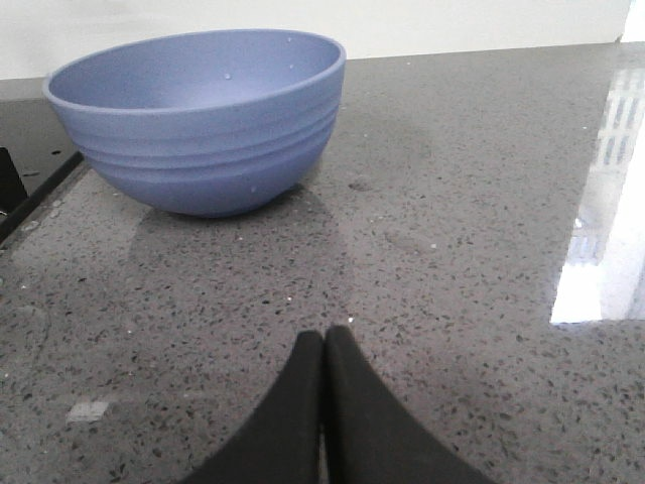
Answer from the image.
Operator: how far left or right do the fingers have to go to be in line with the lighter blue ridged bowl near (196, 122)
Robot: 5.0 cm left
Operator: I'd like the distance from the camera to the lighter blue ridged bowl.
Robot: 19.4 cm
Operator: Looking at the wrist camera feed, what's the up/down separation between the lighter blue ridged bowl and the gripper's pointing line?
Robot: 4.3 cm up
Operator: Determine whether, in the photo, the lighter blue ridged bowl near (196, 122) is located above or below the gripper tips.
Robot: above
